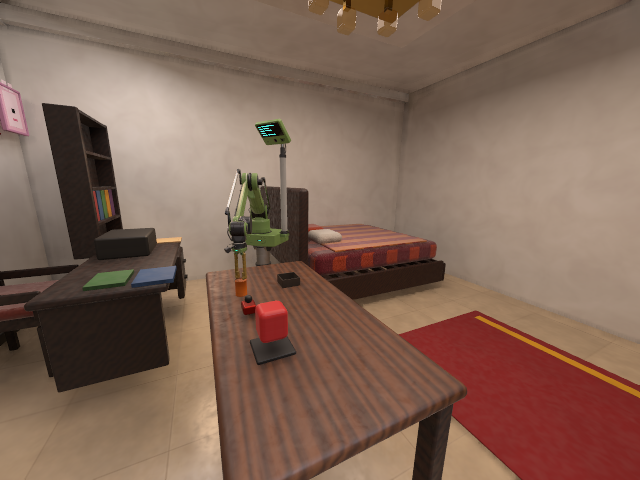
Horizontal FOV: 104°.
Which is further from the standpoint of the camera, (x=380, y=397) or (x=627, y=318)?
(x=627, y=318)

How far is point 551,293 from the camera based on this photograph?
9.366 ft

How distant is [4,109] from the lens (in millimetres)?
2290

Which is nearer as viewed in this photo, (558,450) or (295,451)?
(295,451)

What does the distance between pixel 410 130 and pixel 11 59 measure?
5131 mm

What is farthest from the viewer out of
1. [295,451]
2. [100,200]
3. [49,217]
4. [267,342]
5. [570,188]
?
[49,217]

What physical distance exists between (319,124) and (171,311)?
3.33 meters

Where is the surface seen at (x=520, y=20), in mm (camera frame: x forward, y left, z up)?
(2467, -1981, 2168)

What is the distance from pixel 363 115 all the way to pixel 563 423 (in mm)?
4327

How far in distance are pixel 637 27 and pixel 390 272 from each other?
305.4cm

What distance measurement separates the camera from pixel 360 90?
13.313 feet

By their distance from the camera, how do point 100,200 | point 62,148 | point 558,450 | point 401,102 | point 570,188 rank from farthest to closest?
1. point 401,102
2. point 570,188
3. point 100,200
4. point 62,148
5. point 558,450

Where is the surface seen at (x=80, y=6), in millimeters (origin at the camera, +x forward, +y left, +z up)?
(2370, 2272, 2215)

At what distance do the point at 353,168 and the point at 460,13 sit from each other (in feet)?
7.68

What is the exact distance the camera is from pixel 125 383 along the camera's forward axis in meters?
1.76

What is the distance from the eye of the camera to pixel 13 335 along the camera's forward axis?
6.749ft

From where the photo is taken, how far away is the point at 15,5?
237.0 centimetres

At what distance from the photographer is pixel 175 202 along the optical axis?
10.975ft

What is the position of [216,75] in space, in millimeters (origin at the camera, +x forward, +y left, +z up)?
(3254, 1348, 2143)

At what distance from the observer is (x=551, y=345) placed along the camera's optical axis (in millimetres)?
2229

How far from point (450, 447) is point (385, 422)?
44.29 inches

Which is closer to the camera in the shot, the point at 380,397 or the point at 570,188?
the point at 380,397

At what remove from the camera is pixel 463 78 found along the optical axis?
357.1cm
